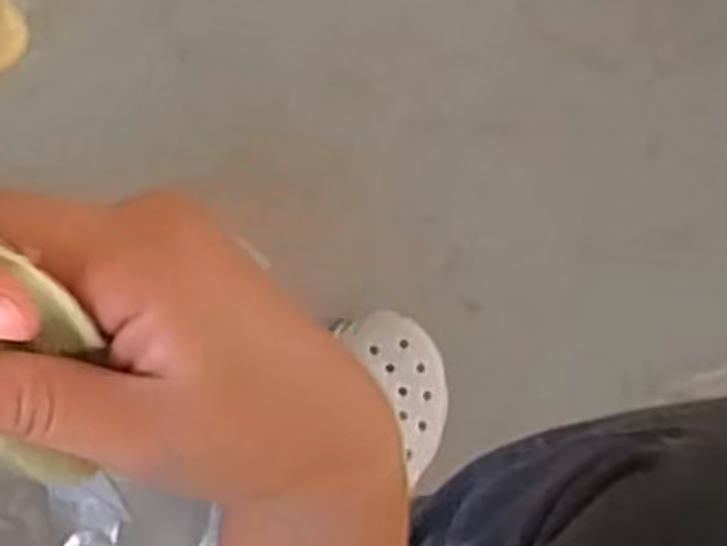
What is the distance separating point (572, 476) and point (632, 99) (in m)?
0.476

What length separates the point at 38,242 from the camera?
8.92 inches

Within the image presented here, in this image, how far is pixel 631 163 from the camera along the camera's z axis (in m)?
0.888

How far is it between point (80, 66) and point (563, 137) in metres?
0.358

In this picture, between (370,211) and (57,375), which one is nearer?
(57,375)

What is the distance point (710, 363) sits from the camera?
35.52 inches

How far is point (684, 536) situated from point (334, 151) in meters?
0.465

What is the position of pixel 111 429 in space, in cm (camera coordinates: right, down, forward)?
(-5.6, 3.4, 23.7)

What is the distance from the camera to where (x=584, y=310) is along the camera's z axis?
2.903ft

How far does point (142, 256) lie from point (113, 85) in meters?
0.565

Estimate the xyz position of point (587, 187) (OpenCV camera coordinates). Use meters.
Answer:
(0.164, -0.061, 0.883)

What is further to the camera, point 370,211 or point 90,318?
point 370,211

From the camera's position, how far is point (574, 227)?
880 millimetres

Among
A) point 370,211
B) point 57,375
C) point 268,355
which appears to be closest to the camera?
point 57,375

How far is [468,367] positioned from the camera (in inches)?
32.19

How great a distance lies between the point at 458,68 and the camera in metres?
0.866

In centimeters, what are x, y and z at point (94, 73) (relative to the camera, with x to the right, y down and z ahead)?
(-18.8, -13.7, 76.6)

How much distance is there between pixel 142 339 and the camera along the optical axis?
0.781 feet

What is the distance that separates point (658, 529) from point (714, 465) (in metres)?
0.033

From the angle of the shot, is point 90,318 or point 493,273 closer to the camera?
point 90,318

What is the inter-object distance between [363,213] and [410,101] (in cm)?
10.2

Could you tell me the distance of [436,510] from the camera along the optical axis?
563mm

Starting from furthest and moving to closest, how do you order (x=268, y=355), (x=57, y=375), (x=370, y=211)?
(x=370, y=211) → (x=268, y=355) → (x=57, y=375)
